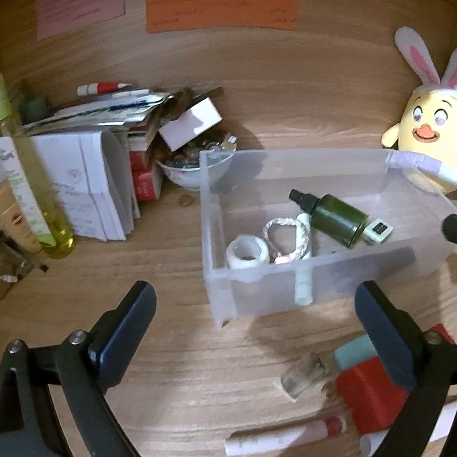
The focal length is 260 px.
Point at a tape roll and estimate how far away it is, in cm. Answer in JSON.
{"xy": [245, 251], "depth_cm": 24.2}
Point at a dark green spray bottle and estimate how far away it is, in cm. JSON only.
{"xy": [333, 214], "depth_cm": 25.8}
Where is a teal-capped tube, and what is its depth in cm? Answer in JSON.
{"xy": [322, 365], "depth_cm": 16.6}
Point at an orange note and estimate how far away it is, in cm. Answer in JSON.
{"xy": [220, 9], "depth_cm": 26.2}
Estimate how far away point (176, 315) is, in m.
0.208
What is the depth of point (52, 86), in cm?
26.2
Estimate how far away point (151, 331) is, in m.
0.192
